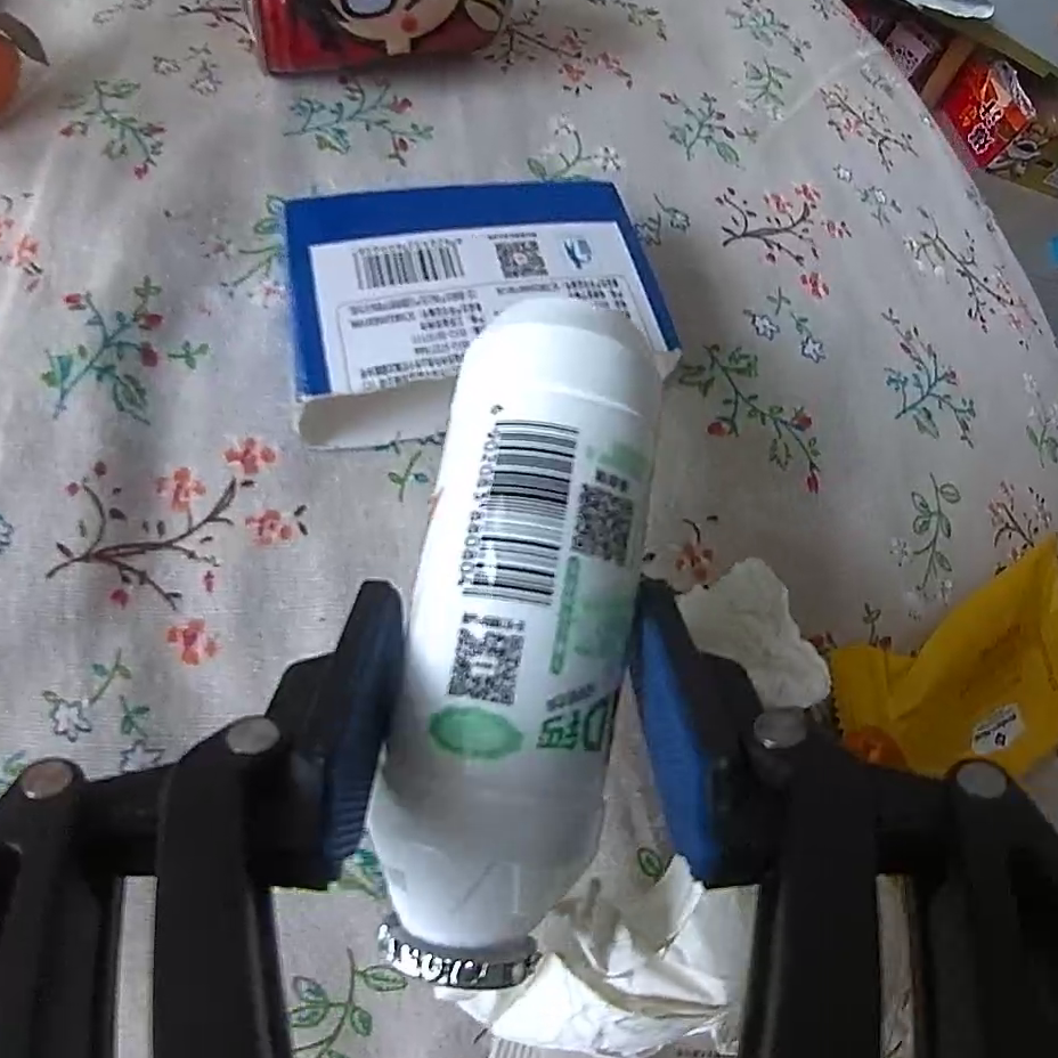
> From the camera's view, which of the two is not the rightmost: the white tube or the yellow wrapper?
the white tube
> If the camera photo were rotated 180 degrees, which side of the yellow wrapper would the white tube appear on: right or left?
right
